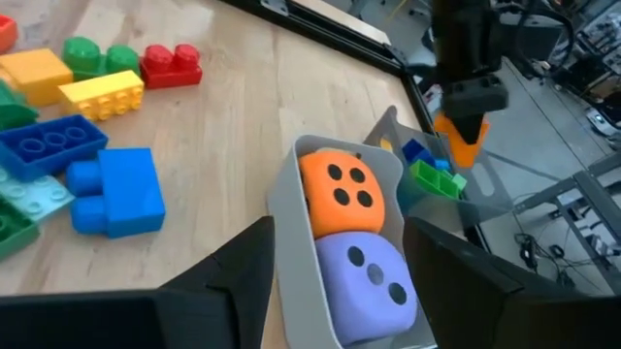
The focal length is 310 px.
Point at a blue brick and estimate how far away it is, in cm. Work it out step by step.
Pixel: (44, 145)
Edges: (47, 121), (59, 173)
Apparent span = √((59 − 47)² + (173 − 121)²) = 53 px
Physical span ≈ 4.2 cm
Distance from the camera = focal length × physical span / apparent span = 310 × 4.2 / 53 = 24.6 cm
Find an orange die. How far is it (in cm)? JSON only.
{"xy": [343, 195], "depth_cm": 27.3}
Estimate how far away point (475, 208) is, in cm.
40.2
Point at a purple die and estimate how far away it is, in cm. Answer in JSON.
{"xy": [367, 281], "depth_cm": 23.5}
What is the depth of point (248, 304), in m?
0.074
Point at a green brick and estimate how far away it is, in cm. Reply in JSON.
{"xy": [91, 64], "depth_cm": 28.2}
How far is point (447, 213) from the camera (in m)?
0.403
